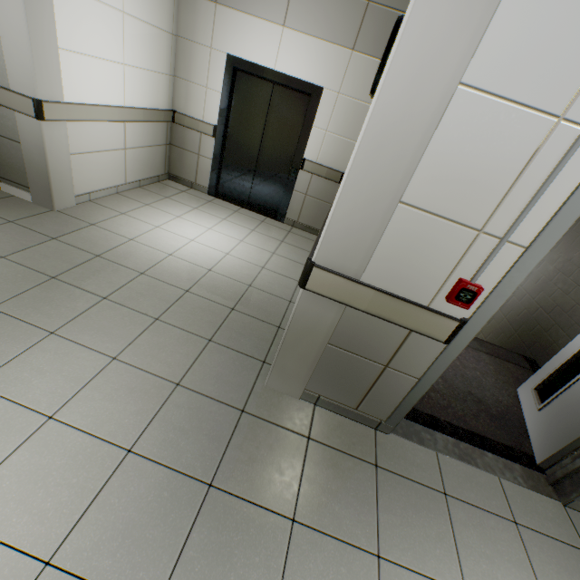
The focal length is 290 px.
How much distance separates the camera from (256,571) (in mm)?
1398

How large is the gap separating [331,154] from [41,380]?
4452mm

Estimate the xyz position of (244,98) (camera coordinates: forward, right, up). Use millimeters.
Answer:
(4566, -721, 3018)

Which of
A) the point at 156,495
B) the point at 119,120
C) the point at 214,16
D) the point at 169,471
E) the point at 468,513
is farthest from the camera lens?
the point at 214,16

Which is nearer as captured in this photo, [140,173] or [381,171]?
[381,171]

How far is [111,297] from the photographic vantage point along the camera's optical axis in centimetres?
257

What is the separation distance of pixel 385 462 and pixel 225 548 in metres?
1.17

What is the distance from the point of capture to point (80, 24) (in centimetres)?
296

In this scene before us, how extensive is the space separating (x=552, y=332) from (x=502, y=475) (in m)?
2.49

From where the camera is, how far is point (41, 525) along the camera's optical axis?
1.31m

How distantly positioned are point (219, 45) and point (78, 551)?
18.2ft

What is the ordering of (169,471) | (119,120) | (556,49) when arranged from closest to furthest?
(556,49) < (169,471) < (119,120)

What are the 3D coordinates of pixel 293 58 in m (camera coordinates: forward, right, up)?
(4.09, 0.04, 3.27)

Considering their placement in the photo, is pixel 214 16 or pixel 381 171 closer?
pixel 381 171

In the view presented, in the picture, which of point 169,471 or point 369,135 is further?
point 169,471

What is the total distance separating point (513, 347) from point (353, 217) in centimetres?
427

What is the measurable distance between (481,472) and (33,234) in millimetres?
4600

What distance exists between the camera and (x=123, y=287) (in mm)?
2717

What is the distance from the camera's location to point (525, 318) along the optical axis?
4.29 metres

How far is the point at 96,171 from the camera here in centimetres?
382

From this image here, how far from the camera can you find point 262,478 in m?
1.74

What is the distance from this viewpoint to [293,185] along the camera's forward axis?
491 centimetres

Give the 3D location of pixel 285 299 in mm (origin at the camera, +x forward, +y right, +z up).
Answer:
(3326, -57, -109)
